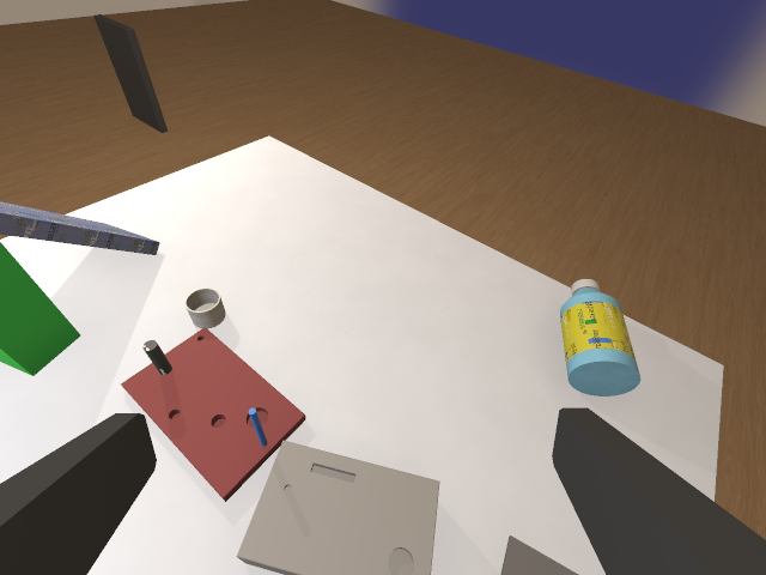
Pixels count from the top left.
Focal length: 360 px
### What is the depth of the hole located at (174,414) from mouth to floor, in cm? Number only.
0.8

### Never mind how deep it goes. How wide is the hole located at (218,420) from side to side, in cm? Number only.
1.2

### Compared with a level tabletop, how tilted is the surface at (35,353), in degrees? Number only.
90

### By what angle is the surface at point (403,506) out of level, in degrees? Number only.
0

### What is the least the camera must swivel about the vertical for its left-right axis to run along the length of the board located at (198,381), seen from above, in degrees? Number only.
38

